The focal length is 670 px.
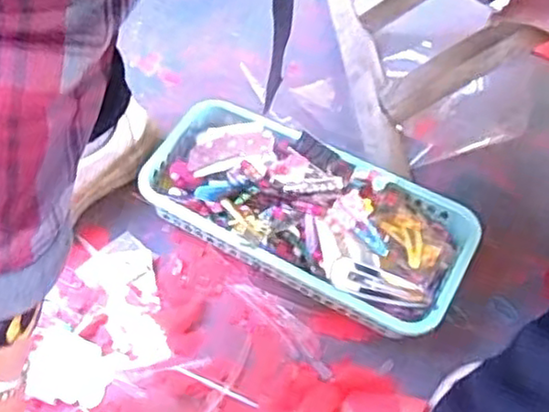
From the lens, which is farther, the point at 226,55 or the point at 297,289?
the point at 226,55

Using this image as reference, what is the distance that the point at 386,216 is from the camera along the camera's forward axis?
56.7 cm

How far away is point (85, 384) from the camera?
0.513 metres

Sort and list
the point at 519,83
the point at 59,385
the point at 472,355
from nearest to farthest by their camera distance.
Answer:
the point at 59,385 < the point at 472,355 < the point at 519,83

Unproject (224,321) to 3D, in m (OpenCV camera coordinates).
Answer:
(-0.042, 0.096, 0.557)

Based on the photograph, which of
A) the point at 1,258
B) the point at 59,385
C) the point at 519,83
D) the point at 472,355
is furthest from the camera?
the point at 519,83

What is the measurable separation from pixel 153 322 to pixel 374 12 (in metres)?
0.390

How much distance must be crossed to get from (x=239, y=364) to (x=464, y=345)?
183 mm

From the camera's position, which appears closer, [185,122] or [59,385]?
[59,385]

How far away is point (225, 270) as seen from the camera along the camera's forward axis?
585 millimetres

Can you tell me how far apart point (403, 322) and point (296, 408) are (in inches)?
4.13

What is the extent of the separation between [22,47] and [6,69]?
0.46 inches

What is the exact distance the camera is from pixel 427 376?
56.4 cm

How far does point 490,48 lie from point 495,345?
249 millimetres

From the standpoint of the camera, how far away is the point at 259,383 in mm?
527

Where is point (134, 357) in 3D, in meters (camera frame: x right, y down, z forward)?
(-0.113, 0.123, 0.529)

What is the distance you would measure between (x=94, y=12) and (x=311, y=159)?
313 mm

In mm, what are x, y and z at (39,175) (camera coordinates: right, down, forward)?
(-114, -15, 315)

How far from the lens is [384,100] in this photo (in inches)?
25.92

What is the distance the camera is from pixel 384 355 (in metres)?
0.558

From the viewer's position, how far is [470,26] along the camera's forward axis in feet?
2.468

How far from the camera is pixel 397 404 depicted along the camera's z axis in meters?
0.522

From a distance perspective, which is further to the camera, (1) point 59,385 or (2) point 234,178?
(2) point 234,178
